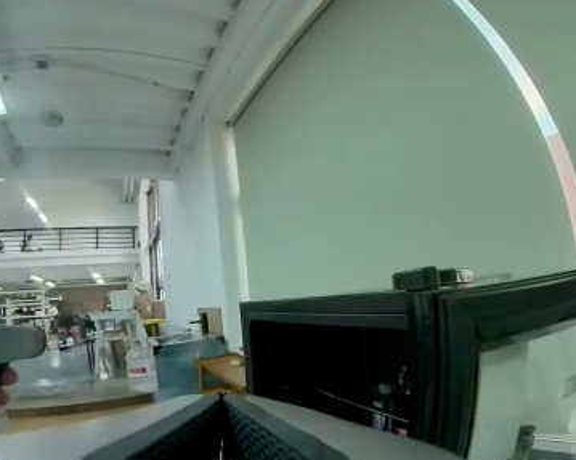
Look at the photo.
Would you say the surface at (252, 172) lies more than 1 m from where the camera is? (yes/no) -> Yes.
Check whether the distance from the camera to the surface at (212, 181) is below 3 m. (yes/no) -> Yes.
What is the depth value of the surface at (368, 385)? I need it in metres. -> 0.53 m.
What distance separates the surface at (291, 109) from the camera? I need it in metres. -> 1.48 m.
